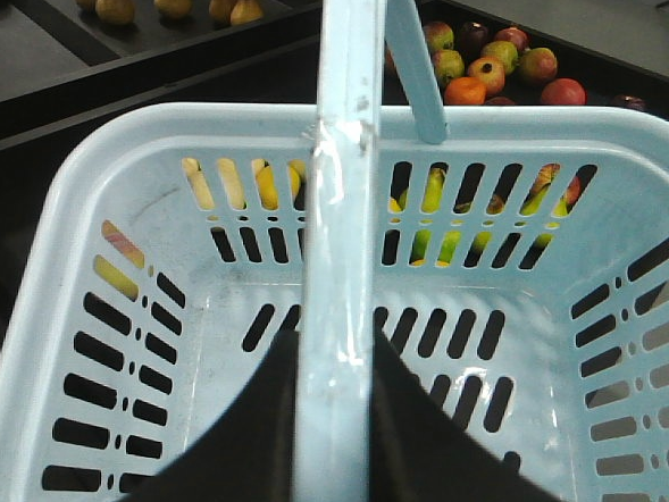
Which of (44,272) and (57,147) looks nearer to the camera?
(44,272)

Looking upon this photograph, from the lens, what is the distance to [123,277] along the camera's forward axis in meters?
0.28

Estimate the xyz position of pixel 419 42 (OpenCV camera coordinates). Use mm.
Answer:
(26, -63, 167)

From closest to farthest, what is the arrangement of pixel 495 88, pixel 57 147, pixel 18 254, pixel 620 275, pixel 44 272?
pixel 44 272
pixel 620 275
pixel 18 254
pixel 57 147
pixel 495 88

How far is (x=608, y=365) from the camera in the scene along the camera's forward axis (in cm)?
29.2

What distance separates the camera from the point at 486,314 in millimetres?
341

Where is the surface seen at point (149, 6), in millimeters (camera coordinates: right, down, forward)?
(-425, -563, 1271)

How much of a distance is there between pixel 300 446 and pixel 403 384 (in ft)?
0.07

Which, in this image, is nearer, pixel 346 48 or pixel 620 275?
pixel 346 48

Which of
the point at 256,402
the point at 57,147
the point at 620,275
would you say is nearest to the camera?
the point at 256,402

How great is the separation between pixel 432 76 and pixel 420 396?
0.403 feet

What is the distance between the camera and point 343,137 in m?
0.11

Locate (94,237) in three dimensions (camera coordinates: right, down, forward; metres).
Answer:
(-0.101, -0.006, 0.238)

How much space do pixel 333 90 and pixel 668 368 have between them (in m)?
0.21

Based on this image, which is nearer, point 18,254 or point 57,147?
point 18,254

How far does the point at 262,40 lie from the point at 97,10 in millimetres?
358

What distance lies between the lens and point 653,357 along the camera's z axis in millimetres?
254

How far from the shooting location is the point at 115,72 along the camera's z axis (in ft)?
2.96

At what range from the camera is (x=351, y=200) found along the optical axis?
10.8cm

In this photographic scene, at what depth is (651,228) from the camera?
0.25m

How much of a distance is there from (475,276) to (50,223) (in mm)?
231

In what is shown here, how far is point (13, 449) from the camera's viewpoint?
19.8cm

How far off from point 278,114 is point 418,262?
0.15m
